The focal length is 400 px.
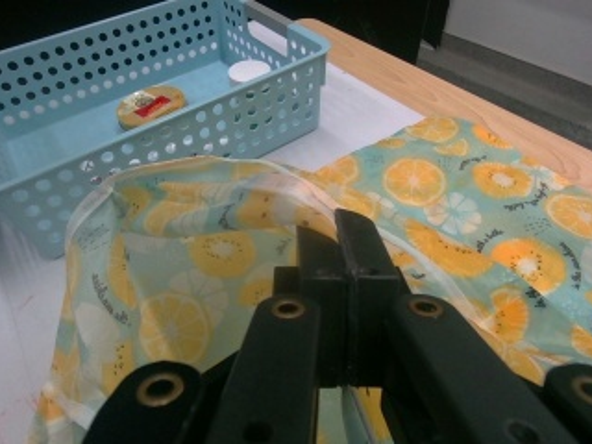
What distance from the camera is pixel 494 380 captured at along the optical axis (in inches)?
2.15

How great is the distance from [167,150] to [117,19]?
20.5 centimetres

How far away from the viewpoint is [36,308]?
284 millimetres

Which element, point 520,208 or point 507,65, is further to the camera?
point 507,65

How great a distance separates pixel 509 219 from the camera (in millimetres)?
300

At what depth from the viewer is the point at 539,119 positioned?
138.4 cm

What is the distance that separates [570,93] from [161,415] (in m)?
1.76

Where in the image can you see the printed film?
(182, 269)

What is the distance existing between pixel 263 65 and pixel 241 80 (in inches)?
1.24

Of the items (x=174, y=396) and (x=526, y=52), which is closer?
(x=174, y=396)

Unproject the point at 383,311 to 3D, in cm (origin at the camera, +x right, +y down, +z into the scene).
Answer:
(1.7, 1.7, 7.8)

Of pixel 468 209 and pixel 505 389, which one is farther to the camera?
pixel 468 209

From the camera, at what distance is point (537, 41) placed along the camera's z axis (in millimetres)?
1432

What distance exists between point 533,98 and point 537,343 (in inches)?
59.67

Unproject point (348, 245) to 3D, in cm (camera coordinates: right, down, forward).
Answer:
(1.2, 0.5, 9.1)

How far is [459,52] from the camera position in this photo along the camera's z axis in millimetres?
1675

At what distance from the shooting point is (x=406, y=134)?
14.63 inches

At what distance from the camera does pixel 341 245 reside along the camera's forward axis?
0.09 meters
